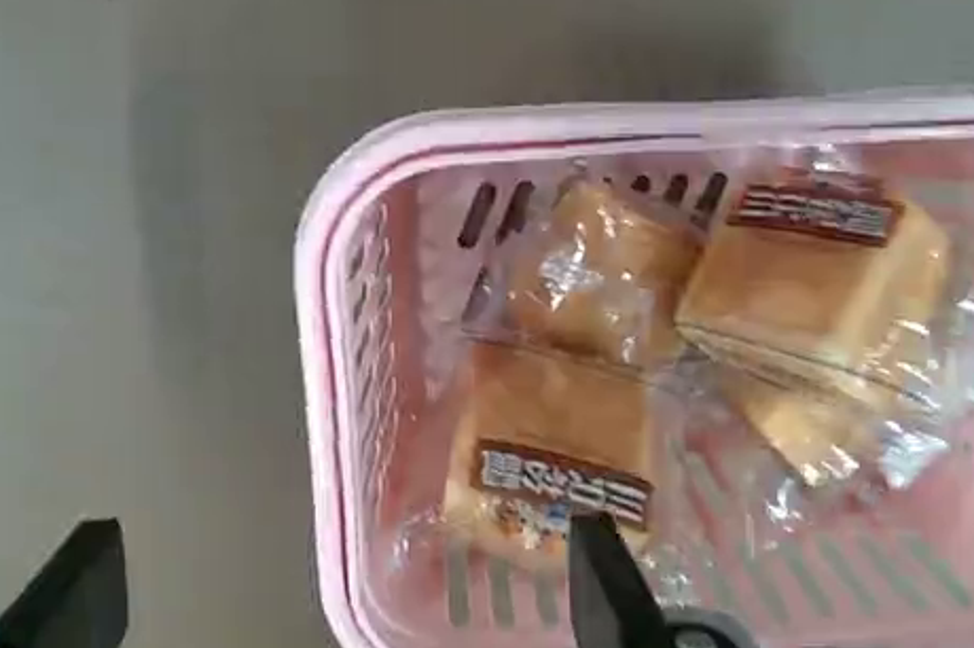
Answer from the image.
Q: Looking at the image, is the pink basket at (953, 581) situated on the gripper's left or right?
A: right
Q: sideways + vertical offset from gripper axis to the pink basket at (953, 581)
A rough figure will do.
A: right: 0.21 meters and down: 0.08 meters
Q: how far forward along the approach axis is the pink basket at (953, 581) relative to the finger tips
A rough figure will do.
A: roughly 0.13 meters
